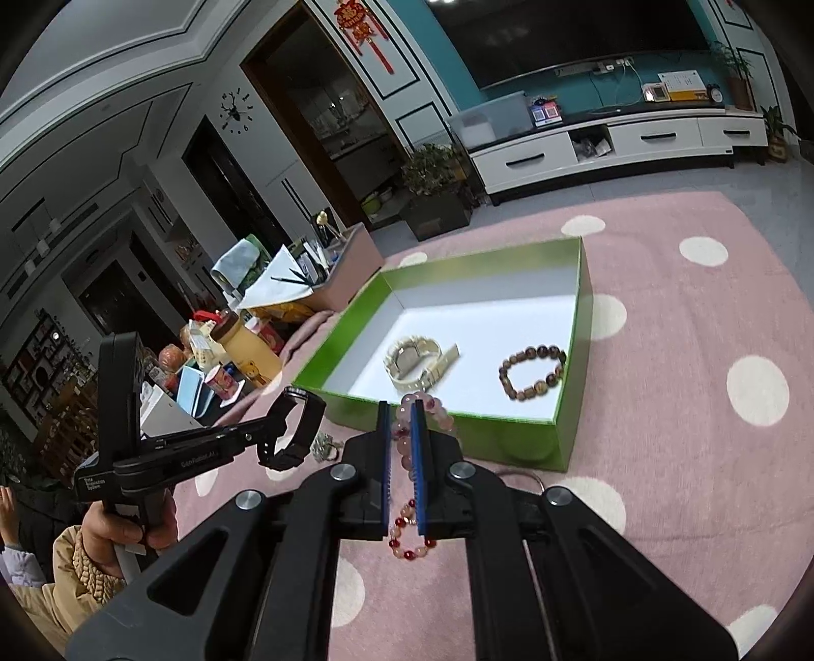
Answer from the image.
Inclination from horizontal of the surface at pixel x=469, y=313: 1°
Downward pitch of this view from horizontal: 32°
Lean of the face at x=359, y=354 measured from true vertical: 3°
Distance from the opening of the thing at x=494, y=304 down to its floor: 73 millimeters
